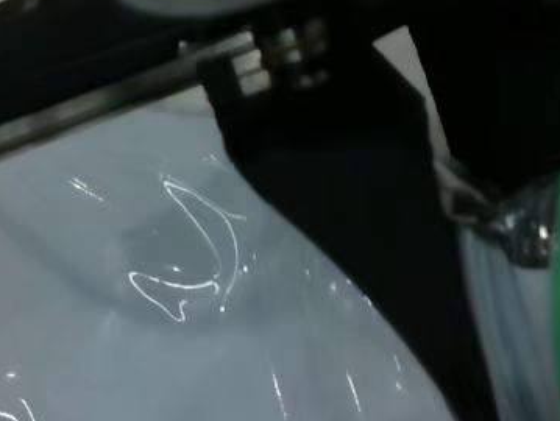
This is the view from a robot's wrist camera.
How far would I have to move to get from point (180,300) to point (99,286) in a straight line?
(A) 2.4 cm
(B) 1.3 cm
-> (A) 2.4 cm
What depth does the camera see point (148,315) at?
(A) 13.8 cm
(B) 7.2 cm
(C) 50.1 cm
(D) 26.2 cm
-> (D) 26.2 cm
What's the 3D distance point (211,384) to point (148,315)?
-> 2.6 cm.
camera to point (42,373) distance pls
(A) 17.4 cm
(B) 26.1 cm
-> (B) 26.1 cm
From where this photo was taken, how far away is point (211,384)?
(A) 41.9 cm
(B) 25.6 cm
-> (B) 25.6 cm
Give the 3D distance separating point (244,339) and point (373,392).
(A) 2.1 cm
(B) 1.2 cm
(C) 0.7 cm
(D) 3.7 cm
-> (D) 3.7 cm
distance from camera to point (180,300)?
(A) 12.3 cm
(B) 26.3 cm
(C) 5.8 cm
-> (B) 26.3 cm
